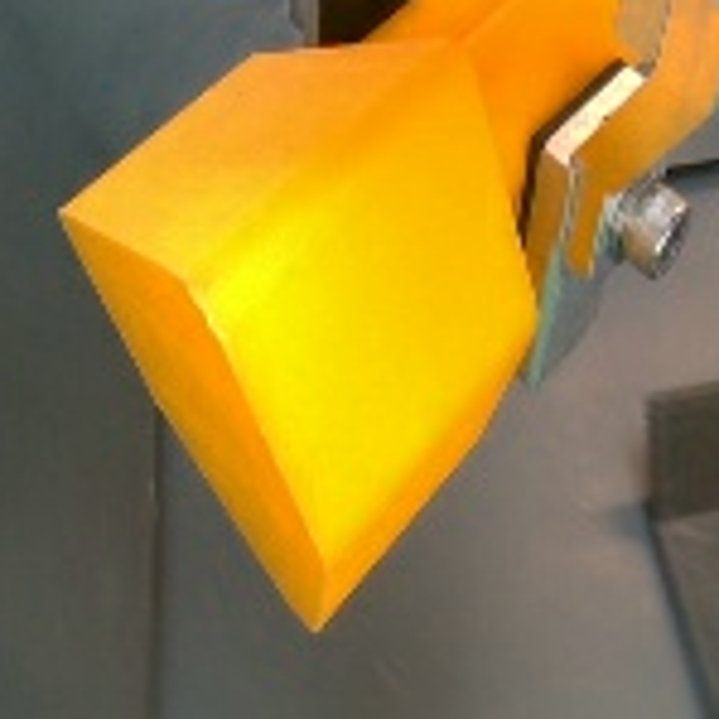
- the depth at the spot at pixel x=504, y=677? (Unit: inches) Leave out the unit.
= 11.2
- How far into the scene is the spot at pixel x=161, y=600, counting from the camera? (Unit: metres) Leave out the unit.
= 0.305
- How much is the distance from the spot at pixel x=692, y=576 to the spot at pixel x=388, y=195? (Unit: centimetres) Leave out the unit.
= 24.6
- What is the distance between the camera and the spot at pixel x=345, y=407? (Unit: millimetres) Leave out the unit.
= 98
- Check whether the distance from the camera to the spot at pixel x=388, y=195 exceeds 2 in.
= Yes
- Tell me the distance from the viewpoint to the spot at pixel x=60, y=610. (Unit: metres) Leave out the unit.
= 0.266
